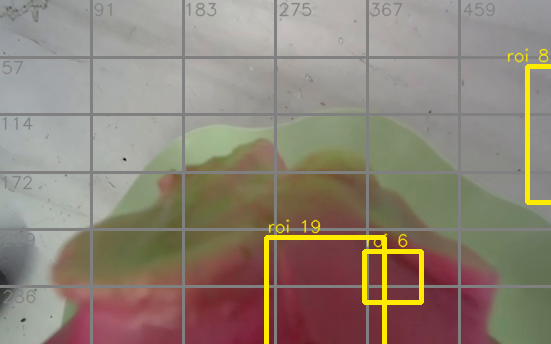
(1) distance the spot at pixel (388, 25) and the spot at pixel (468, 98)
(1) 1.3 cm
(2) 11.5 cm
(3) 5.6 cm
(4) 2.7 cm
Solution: 3
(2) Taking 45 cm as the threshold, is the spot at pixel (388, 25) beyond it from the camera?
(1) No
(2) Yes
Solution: 1
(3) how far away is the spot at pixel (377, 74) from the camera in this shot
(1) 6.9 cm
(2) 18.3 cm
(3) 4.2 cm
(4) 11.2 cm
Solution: 2
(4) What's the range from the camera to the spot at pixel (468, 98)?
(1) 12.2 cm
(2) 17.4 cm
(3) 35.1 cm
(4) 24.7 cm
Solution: 2
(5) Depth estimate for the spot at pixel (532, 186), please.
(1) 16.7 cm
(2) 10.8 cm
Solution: 1
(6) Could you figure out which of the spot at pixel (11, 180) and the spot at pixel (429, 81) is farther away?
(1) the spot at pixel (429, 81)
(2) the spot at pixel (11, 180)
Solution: 2
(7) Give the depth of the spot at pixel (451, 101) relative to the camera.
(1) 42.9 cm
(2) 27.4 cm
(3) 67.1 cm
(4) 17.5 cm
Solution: 4
